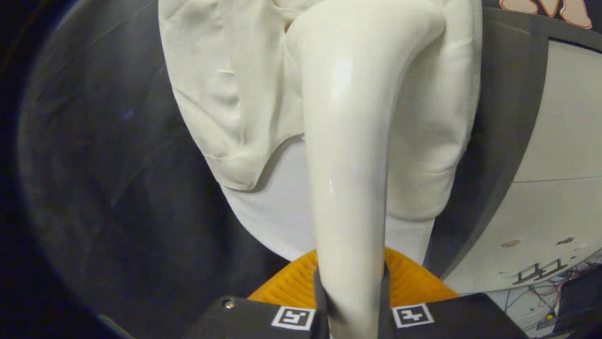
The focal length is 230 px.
closer to camera (point (430, 227) vs point (297, 288)): Point (297, 288).
depth to point (354, 198): 93 mm.
depth of point (192, 264): 558 mm.
range point (192, 264) to point (452, 70): 730 mm.
distance camera to point (452, 70): 111 mm.
point (199, 48) depth: 212 mm.
measured depth of point (432, 125): 139 mm.
